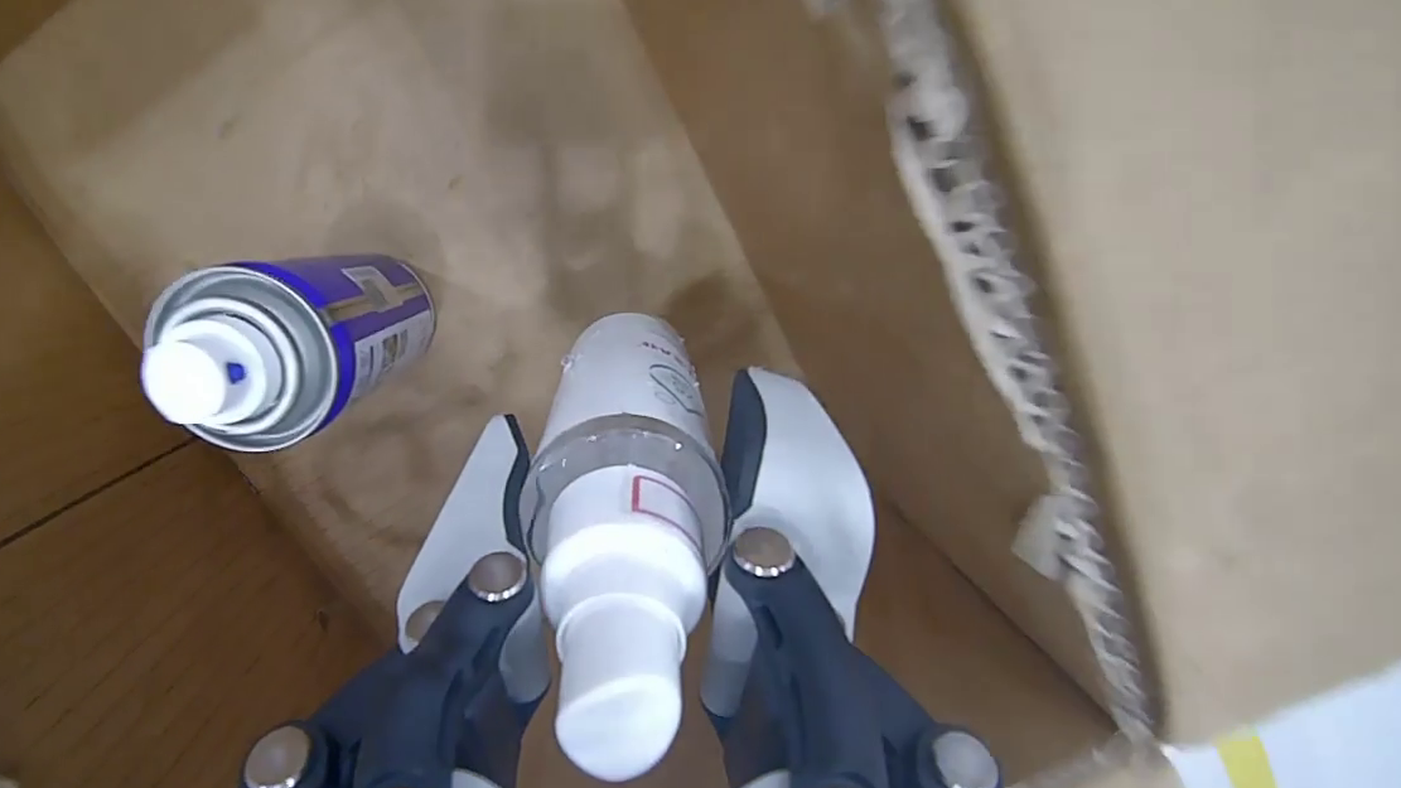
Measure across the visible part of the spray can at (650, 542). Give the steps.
Actual size ≈ 3.0 cm
Endpoints: (537, 560), (727, 530)
Size in pixels = √((727 − 537)² + (560 − 530)²) = 192 px
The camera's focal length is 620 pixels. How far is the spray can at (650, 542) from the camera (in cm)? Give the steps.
Depth = focal length × actual size / size in pixels = 620 × 3.0 / 192 = 9.7 cm
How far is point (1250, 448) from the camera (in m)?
0.095
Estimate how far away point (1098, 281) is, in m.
0.088
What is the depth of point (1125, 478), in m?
0.097
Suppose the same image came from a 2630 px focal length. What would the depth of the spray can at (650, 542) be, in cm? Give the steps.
Depth = focal length × actual size / size in pixels = 2630 × 3.0 / 192 = 41.1 cm
